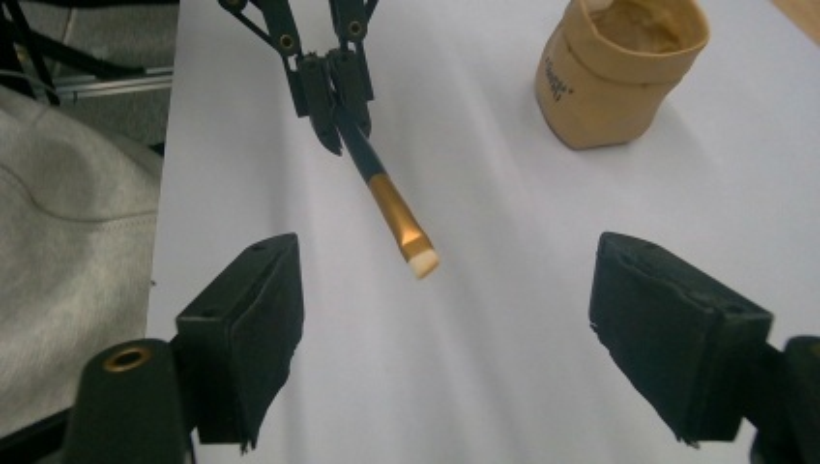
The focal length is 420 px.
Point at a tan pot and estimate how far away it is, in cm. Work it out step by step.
Pixel: (588, 97)
Edges: (538, 74), (683, 74)
Span in the image = 683 − 538 = 145 px
Actual span ≈ 8.4 cm
Depth = focal length × actual span ÷ span in the image = 420 × 8.4 ÷ 145 = 24.3 cm
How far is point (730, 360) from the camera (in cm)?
6.5
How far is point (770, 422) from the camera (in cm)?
6.2
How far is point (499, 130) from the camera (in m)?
0.284
